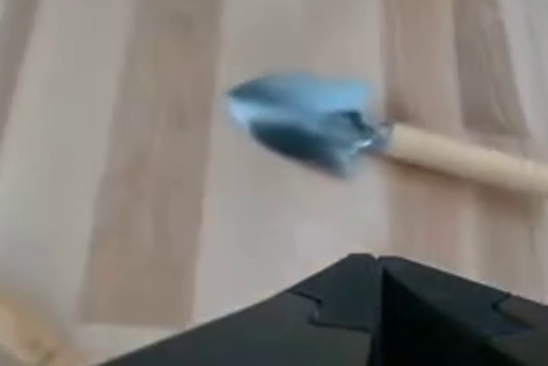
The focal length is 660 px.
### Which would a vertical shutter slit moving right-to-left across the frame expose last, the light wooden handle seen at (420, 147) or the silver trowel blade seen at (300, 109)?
the silver trowel blade

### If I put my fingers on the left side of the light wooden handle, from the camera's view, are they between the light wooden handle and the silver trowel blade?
yes

